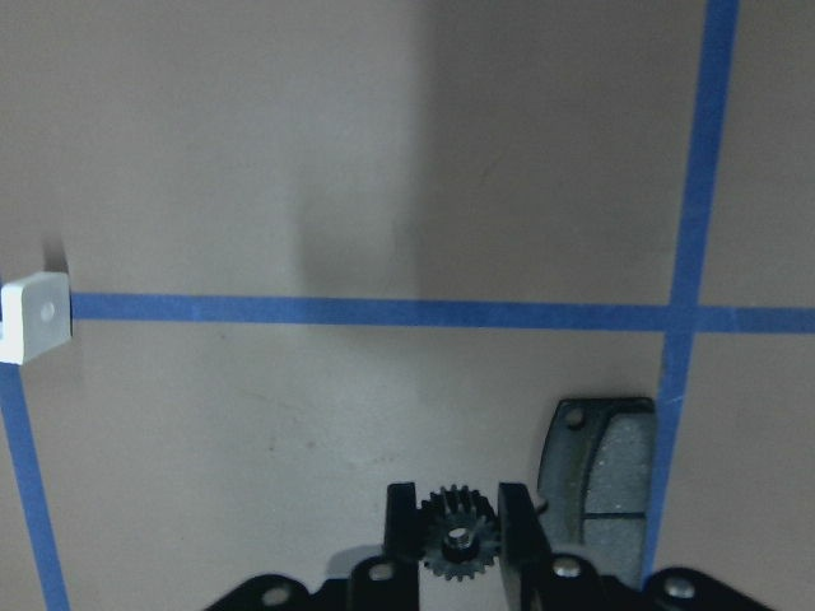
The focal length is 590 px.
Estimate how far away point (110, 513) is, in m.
0.235
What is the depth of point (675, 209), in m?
0.198
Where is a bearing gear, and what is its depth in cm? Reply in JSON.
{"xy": [462, 541], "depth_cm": 13.6}
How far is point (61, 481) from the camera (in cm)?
23.0
